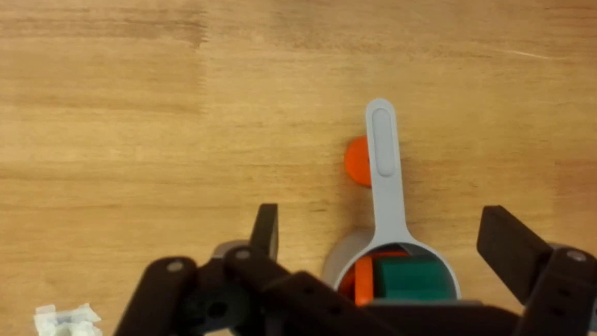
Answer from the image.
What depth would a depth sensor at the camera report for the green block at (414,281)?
Looks like 21.5 centimetres.
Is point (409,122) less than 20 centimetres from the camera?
No
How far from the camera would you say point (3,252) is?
Roughly 26.2 centimetres from the viewpoint.
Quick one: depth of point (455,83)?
Its depth is about 28.8 centimetres.
